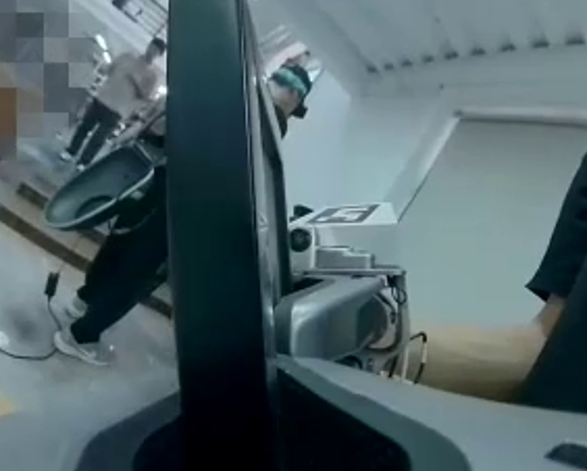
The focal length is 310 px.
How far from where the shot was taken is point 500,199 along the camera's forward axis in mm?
1721

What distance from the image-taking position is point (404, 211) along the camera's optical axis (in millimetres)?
2187

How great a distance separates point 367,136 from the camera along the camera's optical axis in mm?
2596

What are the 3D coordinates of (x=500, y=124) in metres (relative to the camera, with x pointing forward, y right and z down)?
(1.927, 1.453, -0.730)

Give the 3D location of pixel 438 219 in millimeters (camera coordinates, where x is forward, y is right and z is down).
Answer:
(1968, 932, -88)

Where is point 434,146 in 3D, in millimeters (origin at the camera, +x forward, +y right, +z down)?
(2172, 1037, -625)

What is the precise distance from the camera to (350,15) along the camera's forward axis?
236.7 centimetres

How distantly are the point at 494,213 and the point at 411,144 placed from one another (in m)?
0.770

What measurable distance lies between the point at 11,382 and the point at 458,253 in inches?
86.78

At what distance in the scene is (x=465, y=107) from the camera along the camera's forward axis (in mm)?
2034

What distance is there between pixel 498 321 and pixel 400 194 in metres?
1.042

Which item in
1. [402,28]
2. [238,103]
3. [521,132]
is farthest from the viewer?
[402,28]

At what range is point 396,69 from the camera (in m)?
2.650

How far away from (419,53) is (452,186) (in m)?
1.224

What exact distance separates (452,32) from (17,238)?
3.251 meters

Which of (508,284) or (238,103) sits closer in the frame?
(238,103)

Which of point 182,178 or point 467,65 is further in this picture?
point 467,65

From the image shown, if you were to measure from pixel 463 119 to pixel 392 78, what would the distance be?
2.720 feet

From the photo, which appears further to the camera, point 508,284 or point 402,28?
point 402,28

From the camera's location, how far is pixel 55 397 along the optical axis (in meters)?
0.932

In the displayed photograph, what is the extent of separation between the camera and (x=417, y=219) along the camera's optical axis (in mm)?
2073

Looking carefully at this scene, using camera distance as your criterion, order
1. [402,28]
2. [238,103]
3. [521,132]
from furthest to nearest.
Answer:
[402,28] → [521,132] → [238,103]

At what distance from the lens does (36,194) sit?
5.848 ft
